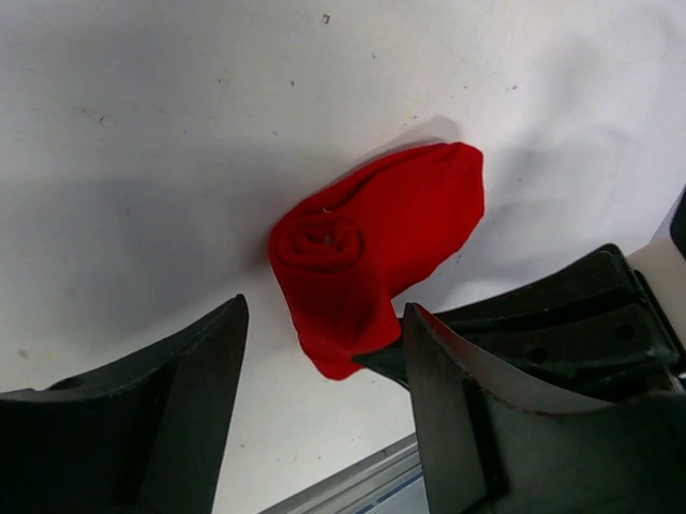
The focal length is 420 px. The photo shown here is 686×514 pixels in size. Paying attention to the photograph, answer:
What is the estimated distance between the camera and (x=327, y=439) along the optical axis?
0.279 metres

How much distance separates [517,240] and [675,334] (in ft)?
0.475

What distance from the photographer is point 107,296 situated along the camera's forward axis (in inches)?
5.40

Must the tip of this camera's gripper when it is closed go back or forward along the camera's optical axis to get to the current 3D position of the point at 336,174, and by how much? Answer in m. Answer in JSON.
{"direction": "forward", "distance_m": 0.022}

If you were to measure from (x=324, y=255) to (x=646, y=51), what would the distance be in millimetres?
291

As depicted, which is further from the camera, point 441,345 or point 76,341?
point 76,341

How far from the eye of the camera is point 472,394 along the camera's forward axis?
2.86 inches

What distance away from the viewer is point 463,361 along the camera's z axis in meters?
0.090

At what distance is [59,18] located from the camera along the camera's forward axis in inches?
3.80

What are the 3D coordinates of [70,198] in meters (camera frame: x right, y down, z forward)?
(-0.076, -0.017, 0.116)

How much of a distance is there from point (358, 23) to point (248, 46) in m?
0.042

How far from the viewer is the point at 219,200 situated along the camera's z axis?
145mm

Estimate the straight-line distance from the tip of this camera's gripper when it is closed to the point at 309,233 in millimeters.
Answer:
30

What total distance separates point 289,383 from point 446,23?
18.5 cm

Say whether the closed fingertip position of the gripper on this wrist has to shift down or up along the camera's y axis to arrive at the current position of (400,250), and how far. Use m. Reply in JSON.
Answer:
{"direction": "up", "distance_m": 0.022}

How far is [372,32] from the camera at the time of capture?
0.488ft

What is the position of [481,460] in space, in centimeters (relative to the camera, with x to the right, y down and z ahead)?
(2.2, 3.2, 6.6)

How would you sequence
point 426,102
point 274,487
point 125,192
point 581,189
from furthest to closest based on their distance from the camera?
point 581,189 → point 274,487 → point 426,102 → point 125,192

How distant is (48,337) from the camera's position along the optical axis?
0.433 ft

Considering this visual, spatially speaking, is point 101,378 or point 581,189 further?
point 581,189

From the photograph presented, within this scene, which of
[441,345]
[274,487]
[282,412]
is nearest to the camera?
[441,345]

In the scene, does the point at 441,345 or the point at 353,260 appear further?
the point at 353,260

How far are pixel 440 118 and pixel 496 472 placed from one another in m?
0.164

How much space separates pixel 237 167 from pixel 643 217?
20.45 inches

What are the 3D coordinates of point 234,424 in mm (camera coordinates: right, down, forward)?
(-54, 84, 211)

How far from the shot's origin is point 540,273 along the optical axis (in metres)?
0.371

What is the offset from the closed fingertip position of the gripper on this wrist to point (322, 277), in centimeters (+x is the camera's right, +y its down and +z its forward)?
(-0.1, -1.1, 0.2)
